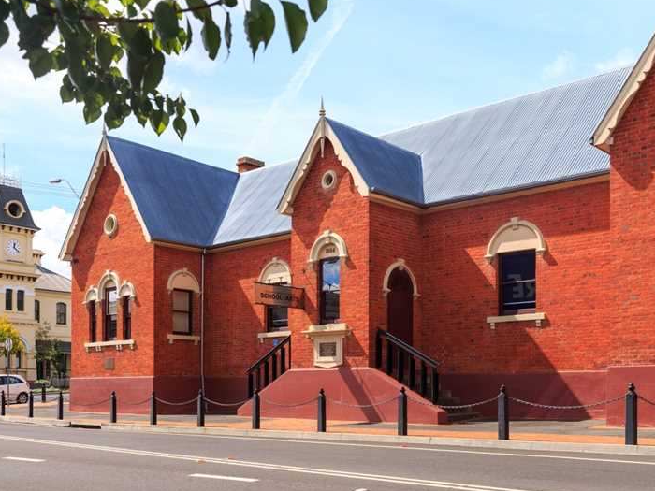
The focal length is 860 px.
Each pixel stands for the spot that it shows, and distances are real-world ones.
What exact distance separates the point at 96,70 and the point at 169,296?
80.4 ft

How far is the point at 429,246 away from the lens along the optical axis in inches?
944

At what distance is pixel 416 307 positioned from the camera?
938 inches

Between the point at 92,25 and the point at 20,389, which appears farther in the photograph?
the point at 20,389

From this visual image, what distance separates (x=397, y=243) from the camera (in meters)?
23.4

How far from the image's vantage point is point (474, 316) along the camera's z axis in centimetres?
2276

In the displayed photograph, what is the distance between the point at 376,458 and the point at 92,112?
31.6 ft

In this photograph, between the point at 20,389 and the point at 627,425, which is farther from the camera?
the point at 20,389

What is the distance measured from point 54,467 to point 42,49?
10.5m

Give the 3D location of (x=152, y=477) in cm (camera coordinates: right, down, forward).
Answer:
(-239, 317, 1175)

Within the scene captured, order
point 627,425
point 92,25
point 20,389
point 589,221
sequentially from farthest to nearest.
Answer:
point 20,389, point 589,221, point 627,425, point 92,25

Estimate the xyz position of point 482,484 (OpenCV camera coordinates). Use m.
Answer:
(1.84, 2.85, 10.32)

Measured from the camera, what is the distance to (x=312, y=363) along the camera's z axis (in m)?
23.4

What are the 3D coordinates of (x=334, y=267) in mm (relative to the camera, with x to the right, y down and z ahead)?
(191, 593, 23781)

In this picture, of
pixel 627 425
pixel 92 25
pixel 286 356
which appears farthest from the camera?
pixel 286 356

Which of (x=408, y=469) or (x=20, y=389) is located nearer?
(x=408, y=469)

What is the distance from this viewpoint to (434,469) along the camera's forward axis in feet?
39.0

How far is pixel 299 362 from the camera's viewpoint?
23774mm

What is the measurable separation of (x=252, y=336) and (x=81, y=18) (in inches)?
970

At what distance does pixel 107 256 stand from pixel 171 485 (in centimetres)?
2049

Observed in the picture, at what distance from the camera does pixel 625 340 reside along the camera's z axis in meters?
18.0

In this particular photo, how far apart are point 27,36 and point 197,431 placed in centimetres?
1769

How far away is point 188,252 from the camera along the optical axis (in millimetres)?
29798
